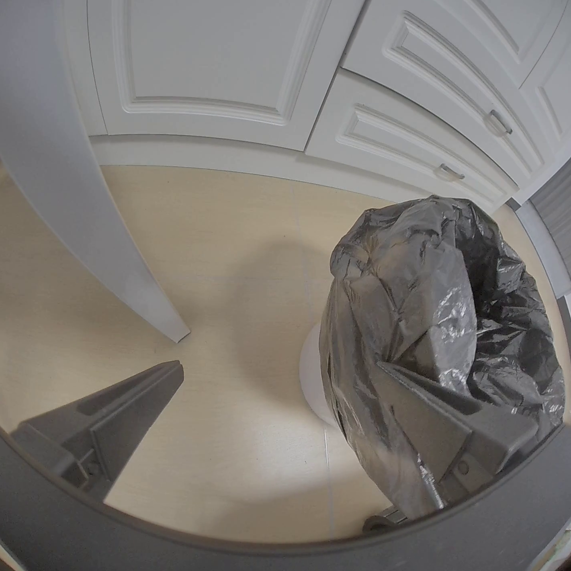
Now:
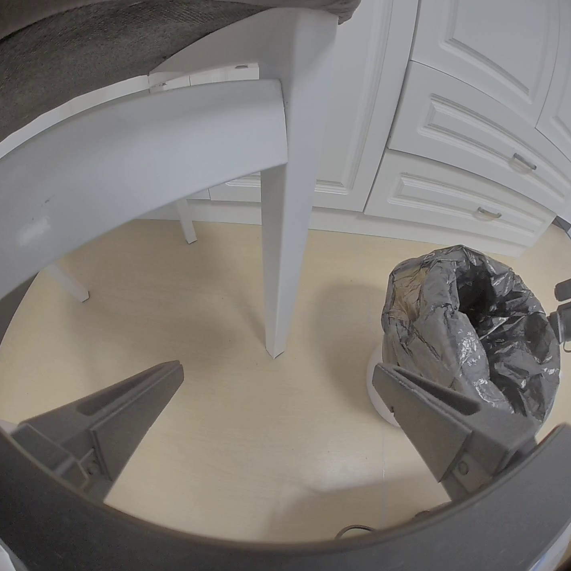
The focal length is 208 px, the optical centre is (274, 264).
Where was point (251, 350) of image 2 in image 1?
[148, 333]
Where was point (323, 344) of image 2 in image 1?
[244, 320]
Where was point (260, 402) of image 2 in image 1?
hidden
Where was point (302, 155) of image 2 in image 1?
moved
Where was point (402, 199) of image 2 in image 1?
[354, 139]
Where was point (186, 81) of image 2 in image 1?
out of view
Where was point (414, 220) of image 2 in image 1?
[366, 168]
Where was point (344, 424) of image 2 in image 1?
[274, 425]
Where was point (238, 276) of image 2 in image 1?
[136, 233]
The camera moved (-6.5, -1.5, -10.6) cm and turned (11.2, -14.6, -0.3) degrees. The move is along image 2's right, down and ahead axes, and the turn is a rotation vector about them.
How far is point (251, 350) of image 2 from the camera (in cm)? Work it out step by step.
In image 1: (148, 333)
Lens distortion: too large to triangulate
Depth by eye ≈ 37.2 cm
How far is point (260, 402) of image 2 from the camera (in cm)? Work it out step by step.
In image 1: hidden, so can't triangulate
Depth by eye ≈ 31.1 cm
